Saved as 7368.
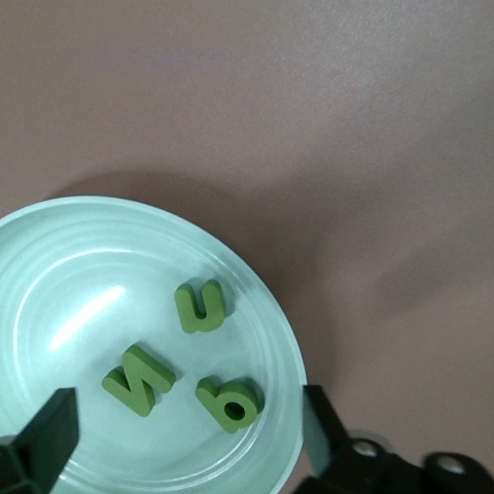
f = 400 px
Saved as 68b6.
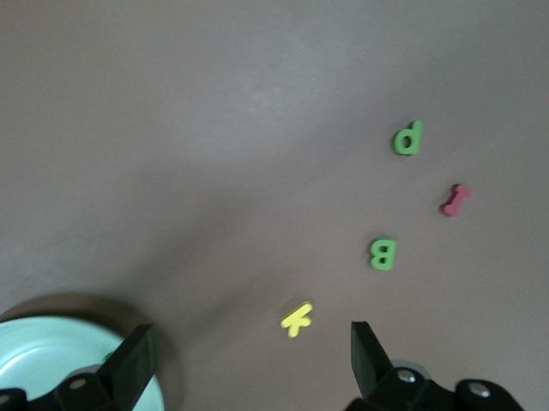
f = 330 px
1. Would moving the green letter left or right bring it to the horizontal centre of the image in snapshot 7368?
Right.
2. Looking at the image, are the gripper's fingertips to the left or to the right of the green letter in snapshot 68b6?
Left.
